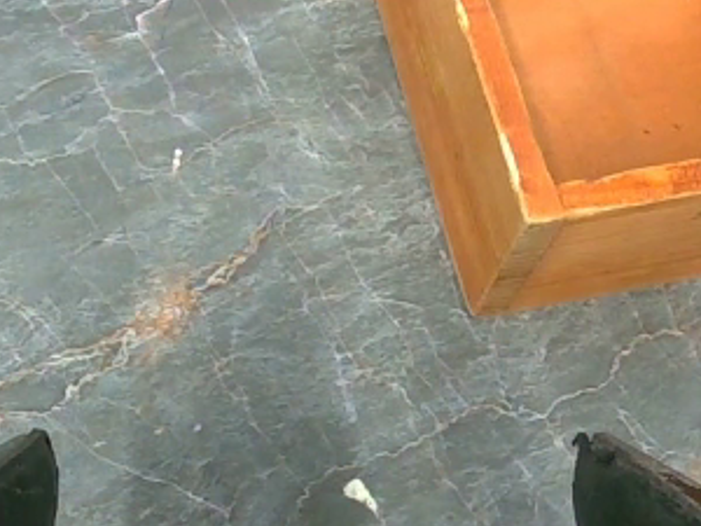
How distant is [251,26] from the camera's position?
22.5 cm

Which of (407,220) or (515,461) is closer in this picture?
(515,461)

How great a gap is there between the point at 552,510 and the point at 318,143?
0.316 feet

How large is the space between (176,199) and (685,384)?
11.8 centimetres

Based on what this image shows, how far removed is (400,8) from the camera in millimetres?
209

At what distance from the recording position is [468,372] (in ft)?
0.635

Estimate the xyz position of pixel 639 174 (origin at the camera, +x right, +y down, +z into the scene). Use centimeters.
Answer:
(5.0, -1.5, 16.1)

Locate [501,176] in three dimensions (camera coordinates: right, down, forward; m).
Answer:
(0.026, -0.015, 0.163)

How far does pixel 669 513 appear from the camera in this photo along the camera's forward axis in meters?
0.107

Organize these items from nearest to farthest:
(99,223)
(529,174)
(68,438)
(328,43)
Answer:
1. (529,174)
2. (68,438)
3. (99,223)
4. (328,43)

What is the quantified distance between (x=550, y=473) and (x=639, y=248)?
0.159 feet

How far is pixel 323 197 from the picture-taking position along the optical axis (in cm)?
20.8

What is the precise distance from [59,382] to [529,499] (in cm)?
10.0

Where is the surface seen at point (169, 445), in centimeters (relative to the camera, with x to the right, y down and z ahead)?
(-3.7, 3.7, 18.2)

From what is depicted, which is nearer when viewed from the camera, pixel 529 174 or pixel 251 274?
pixel 529 174

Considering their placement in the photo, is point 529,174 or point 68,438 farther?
point 68,438

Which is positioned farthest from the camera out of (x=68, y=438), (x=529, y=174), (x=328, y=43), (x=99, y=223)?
(x=328, y=43)

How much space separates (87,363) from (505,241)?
3.49 inches

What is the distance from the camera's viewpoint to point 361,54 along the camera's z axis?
22.4 cm

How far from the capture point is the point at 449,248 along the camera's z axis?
0.204m

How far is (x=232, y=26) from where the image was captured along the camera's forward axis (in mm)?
225

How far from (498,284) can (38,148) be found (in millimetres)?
107

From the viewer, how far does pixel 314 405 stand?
0.616 ft
